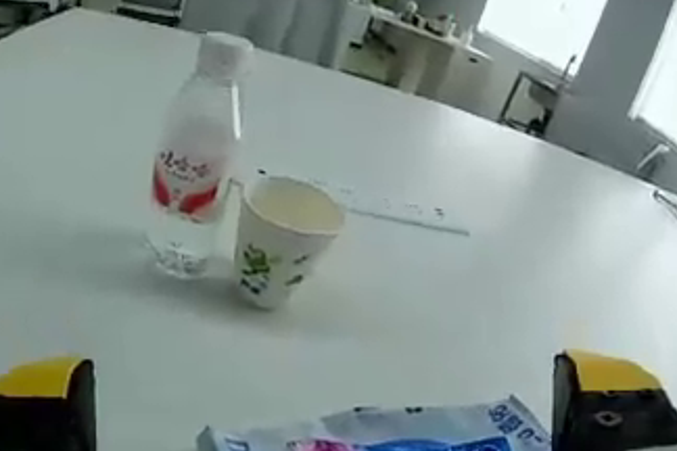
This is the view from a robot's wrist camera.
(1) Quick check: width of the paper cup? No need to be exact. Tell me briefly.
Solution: I'd put it at 6 cm.
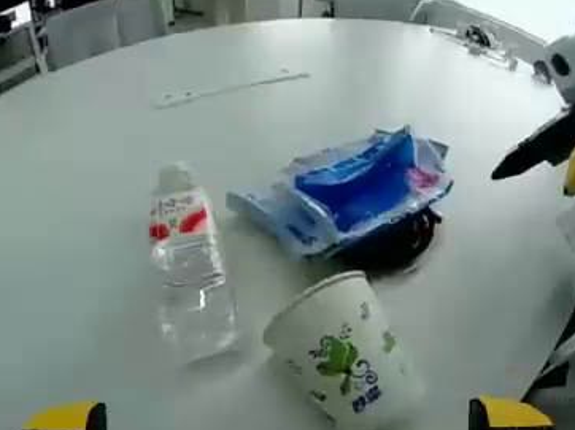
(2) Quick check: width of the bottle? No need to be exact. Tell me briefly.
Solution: I'd put it at 4 cm.
